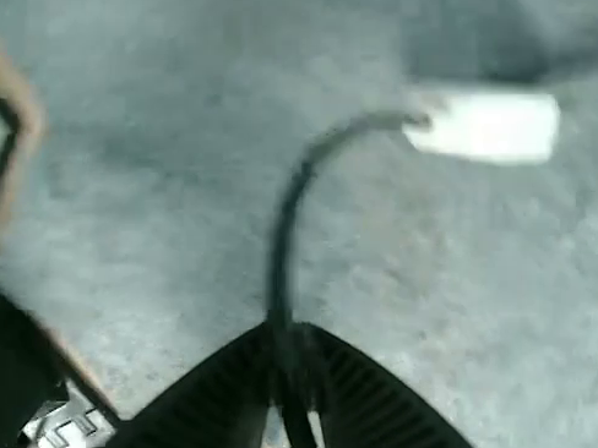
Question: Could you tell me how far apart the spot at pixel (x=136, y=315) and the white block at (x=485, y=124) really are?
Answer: I'd say 16.4cm.

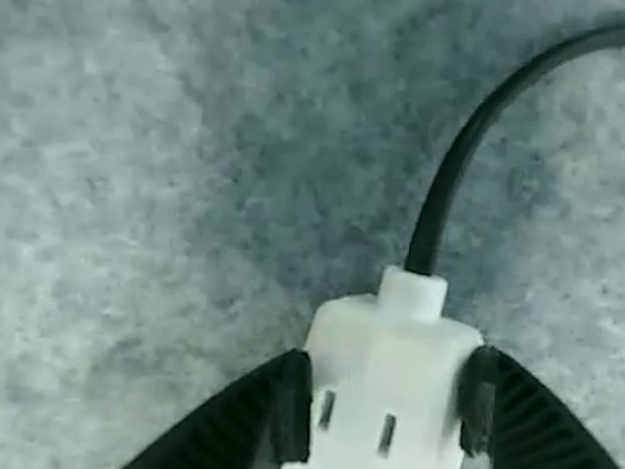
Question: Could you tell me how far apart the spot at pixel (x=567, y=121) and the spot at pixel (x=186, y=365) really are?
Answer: I'd say 7.9cm.

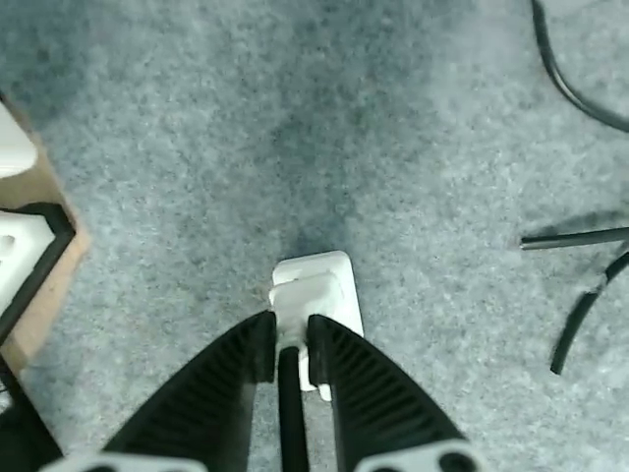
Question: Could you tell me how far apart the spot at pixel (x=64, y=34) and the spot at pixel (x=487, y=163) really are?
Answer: I'd say 15.5cm.

